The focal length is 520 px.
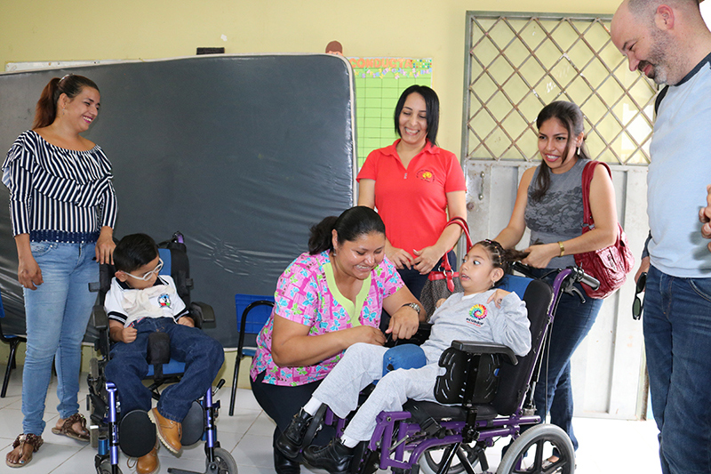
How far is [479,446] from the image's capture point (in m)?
1.82

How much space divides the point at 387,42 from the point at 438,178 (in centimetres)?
126

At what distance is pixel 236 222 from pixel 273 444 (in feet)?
3.87

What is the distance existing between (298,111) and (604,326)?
209 cm

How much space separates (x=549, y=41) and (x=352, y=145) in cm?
131

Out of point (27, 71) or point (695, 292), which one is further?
point (27, 71)

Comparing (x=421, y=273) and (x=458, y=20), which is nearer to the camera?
(x=421, y=273)

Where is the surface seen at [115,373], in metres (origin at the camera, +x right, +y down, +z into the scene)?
(-0.84, 0.48, 1.83)

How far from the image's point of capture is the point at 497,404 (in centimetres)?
181

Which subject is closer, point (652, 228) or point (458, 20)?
point (652, 228)

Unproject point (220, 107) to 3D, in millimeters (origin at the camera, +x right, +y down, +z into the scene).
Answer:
(-727, -701, 2809)

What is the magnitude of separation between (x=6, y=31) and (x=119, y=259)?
2.34 meters

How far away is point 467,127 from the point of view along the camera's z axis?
3.02 meters

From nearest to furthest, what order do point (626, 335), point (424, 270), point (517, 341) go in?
point (517, 341) < point (424, 270) < point (626, 335)

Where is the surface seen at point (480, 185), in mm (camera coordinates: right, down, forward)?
(725, -299, 3020)

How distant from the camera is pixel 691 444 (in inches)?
51.1

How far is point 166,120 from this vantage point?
288cm

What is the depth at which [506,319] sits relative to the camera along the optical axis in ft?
5.72

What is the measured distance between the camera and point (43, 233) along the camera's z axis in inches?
84.8

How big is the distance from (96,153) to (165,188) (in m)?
0.61

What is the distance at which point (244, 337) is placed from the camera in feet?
9.32

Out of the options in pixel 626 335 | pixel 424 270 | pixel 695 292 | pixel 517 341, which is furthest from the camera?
pixel 626 335

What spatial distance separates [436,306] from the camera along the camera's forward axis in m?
2.10
